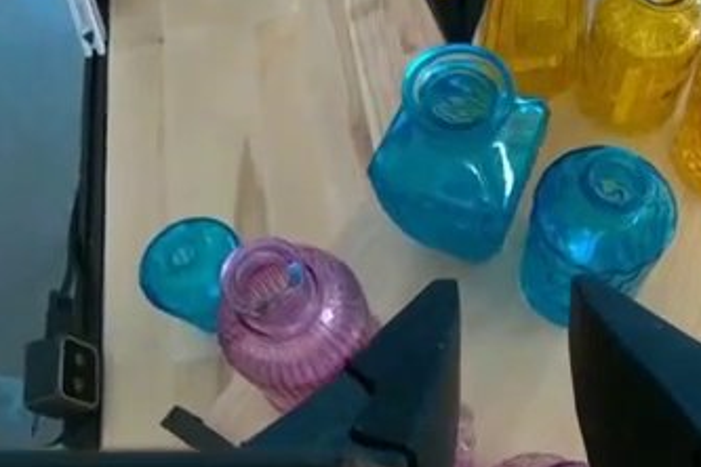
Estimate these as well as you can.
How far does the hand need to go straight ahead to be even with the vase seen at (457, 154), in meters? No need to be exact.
0.17 meters
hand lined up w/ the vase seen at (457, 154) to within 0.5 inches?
no
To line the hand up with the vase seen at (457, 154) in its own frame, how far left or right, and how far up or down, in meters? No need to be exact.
left: 0.01 meters; down: 0.03 meters
